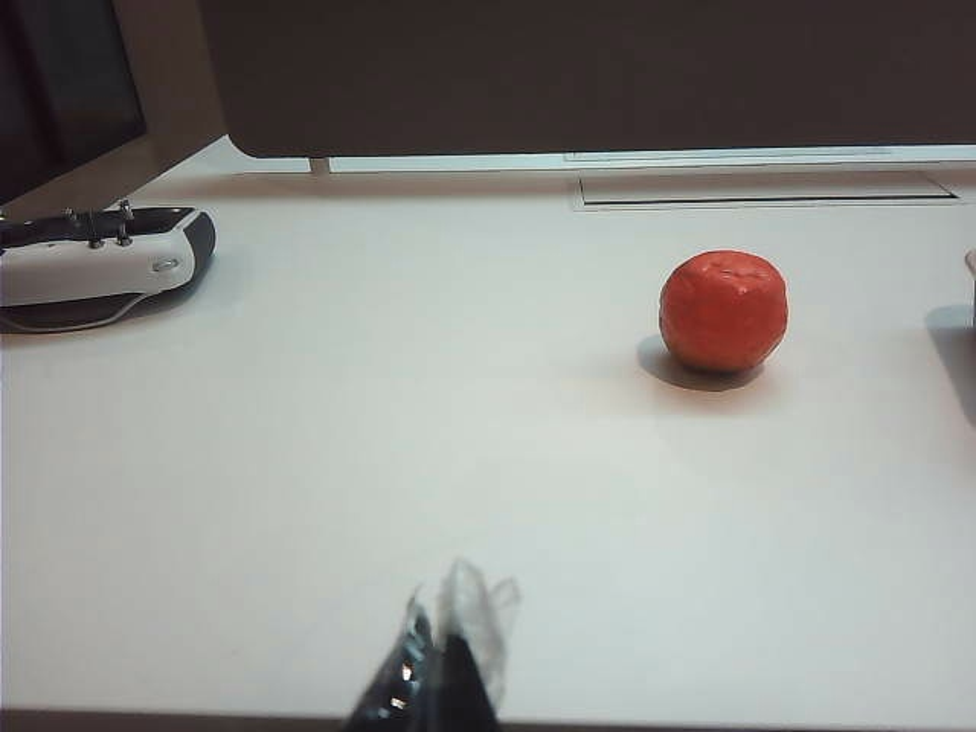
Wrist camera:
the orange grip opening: 7.2 centimetres
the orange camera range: 38.8 centimetres
